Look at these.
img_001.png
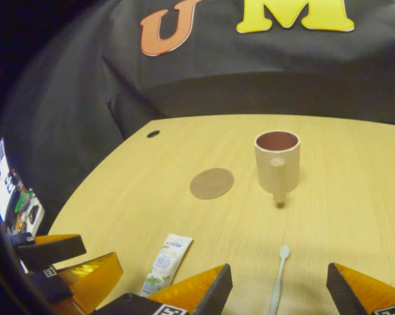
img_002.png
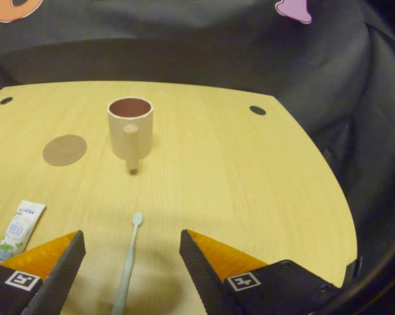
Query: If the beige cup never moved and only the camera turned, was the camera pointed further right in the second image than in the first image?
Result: yes
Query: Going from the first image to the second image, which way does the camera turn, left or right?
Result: right
